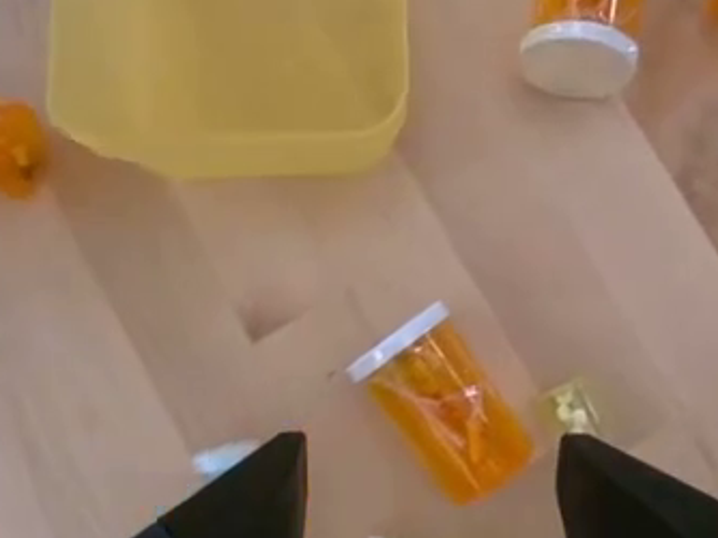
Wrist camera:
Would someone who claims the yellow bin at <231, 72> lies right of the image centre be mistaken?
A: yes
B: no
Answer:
A
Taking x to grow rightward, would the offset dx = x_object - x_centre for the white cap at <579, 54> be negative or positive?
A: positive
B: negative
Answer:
A
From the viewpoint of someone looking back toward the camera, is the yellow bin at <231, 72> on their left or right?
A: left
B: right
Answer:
B
